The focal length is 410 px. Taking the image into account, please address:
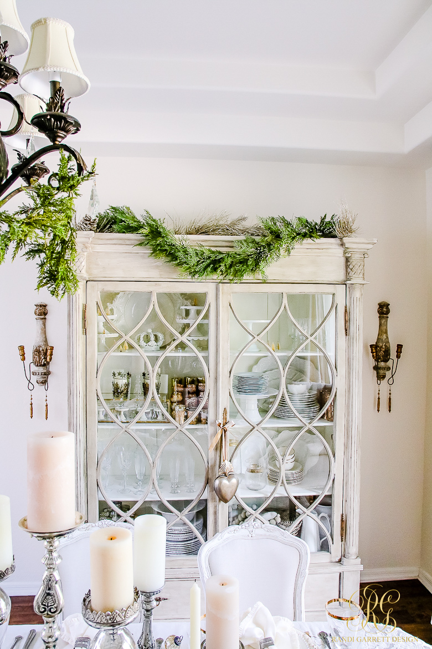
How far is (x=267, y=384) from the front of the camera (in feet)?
6.44

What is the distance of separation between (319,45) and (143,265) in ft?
4.00

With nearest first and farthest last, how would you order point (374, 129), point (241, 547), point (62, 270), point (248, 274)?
point (62, 270) < point (241, 547) < point (248, 274) < point (374, 129)

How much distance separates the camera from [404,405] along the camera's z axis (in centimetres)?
250

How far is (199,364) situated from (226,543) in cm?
76

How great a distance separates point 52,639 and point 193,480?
131 centimetres

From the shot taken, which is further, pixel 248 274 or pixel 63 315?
pixel 63 315

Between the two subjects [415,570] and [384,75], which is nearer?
[384,75]

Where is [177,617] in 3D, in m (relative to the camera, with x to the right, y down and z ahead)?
(-0.18, 1.34, 1.89)

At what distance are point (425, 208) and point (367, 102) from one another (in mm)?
809

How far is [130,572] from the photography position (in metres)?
0.63

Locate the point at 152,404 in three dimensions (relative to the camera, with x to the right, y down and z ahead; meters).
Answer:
(-0.30, 0.37, 1.92)

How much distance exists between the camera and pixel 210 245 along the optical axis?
1873mm

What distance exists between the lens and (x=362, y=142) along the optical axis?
2266 mm

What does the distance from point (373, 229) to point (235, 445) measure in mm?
1523

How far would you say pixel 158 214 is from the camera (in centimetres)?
239

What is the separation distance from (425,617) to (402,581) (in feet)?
1.10

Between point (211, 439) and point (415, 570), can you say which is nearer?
point (211, 439)

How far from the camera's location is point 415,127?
7.17 ft

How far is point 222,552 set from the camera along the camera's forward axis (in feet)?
4.72

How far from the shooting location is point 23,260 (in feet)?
7.72

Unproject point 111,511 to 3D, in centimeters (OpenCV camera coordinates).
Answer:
(-49, 87, 192)

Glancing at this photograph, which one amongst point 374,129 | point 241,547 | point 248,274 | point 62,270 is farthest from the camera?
point 374,129
